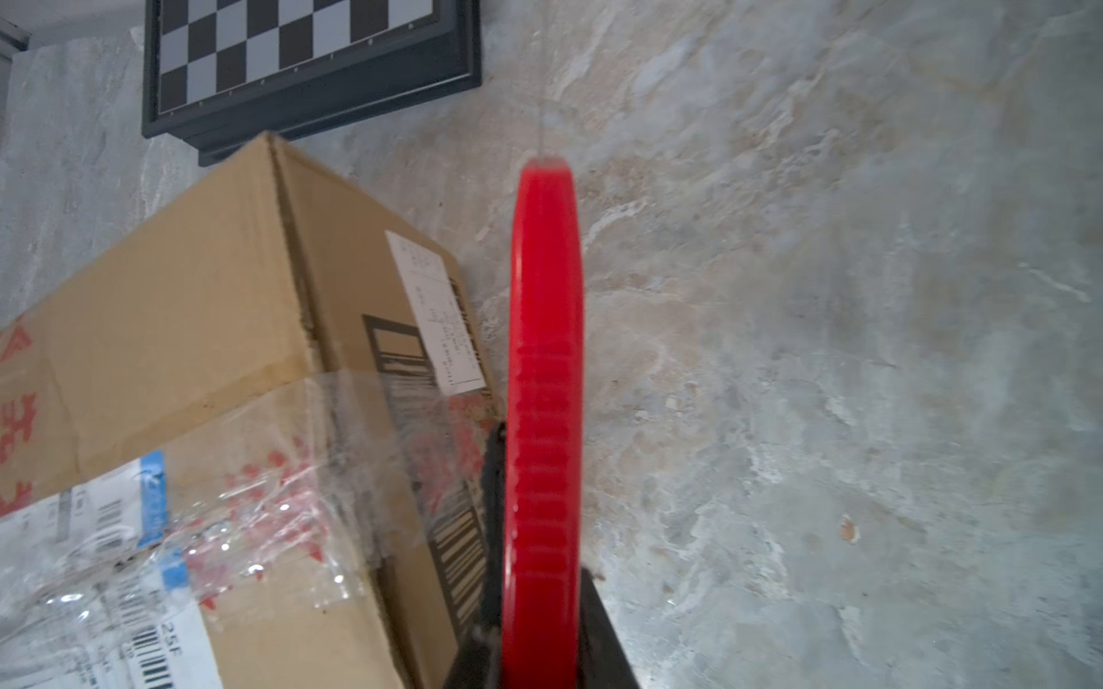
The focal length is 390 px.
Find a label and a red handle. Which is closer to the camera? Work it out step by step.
Label: at (450, 348), depth: about 17.7 cm
Red handle: at (549, 570), depth: about 5.8 cm
Compare the depths: 5.8 < 17.7
Answer: red handle
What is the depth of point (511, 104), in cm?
23.7
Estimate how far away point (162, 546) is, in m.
0.118
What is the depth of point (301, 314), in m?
0.110
